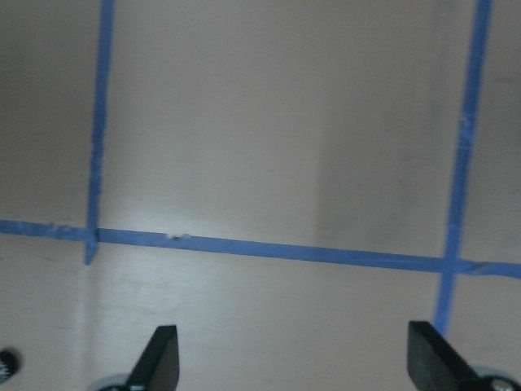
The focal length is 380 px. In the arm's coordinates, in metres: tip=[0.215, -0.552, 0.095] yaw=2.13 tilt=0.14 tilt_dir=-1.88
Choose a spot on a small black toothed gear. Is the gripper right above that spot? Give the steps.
Small black toothed gear: pixel (5, 365)
Spot straight below the gripper: (293, 278)
Offset right in the picture ≈ -0.217 m
Offset up in the picture ≈ -0.066 m
Picture right, in the arm's axes = (cos(yaw), sin(yaw)) = (cos(2.13), sin(2.13)) = (-0.531, 0.848)
Picture up, in the arm's axes = (-sin(yaw), cos(yaw)) = (-0.848, -0.531)
Move = offset right · picture right + offset up · picture up = -0.217 · (-0.531, 0.848) + (-0.066) · (-0.848, -0.531) = (0.171, -0.149) m
Goal = tip + move = (0.215, -0.552) + (0.171, -0.149) = (0.386, -0.701) m
Length of the move = √(0.171² + (-0.149)²) = 0.227 m
Lined up (within 0.02 m)? 0.227 ≥ 0.02, so no
